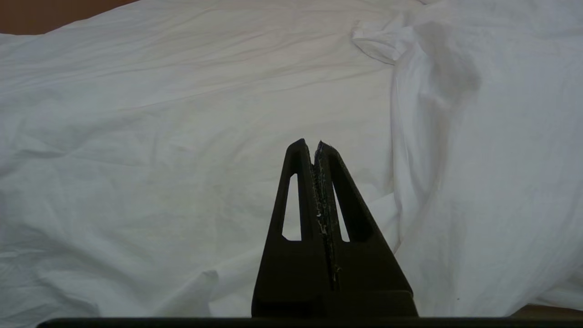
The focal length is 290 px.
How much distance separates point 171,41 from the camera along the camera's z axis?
67.6 cm

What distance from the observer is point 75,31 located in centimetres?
75.2

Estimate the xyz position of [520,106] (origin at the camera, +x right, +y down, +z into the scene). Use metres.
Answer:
(0.247, -0.064, 0.314)

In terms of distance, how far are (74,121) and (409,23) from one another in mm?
661

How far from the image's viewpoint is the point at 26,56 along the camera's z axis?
577 mm

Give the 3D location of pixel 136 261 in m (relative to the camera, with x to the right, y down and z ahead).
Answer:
(-0.199, 0.123, 0.371)

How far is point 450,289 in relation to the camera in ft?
0.94

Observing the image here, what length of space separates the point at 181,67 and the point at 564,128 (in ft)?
1.72

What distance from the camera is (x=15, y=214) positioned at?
15.70 inches

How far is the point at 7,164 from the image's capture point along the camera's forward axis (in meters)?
0.39

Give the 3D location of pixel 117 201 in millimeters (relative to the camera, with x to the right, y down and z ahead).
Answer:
(-229, 47, 380)

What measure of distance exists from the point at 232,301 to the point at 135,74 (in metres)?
0.38

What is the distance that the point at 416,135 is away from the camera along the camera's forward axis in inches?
14.42

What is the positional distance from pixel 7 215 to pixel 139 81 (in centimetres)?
25.7

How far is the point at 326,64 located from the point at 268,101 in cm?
18.0

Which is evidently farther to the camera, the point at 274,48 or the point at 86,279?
the point at 274,48

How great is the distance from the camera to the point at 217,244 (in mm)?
365

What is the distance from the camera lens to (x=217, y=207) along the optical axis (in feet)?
1.22

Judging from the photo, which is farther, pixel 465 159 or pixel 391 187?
pixel 391 187

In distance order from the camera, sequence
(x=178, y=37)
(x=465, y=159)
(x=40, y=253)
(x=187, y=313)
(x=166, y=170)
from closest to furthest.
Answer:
1. (x=465, y=159)
2. (x=187, y=313)
3. (x=166, y=170)
4. (x=40, y=253)
5. (x=178, y=37)

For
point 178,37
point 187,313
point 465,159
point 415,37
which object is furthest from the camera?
point 178,37

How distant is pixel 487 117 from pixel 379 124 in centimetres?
12.2

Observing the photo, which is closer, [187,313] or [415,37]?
[187,313]
